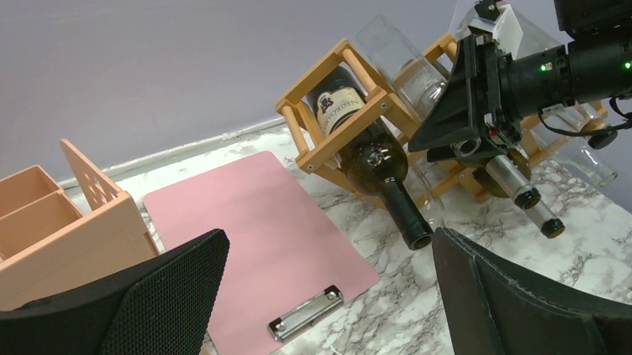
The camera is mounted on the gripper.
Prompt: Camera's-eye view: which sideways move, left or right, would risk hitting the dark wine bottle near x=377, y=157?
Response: right

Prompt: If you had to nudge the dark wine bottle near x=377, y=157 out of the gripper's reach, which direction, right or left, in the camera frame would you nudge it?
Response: right

